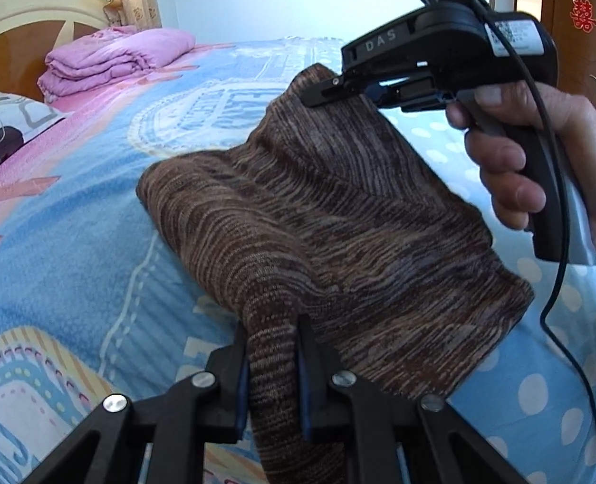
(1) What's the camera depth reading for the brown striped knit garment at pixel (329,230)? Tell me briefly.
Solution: Estimated at 17.4 cm.
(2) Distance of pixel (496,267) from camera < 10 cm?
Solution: No.
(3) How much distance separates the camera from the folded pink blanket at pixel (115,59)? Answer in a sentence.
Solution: I'd say 63.2 cm.
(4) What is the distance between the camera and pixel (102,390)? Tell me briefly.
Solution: Roughly 12.1 cm from the viewpoint.
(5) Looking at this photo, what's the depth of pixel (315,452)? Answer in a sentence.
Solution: It's 8.6 cm away.
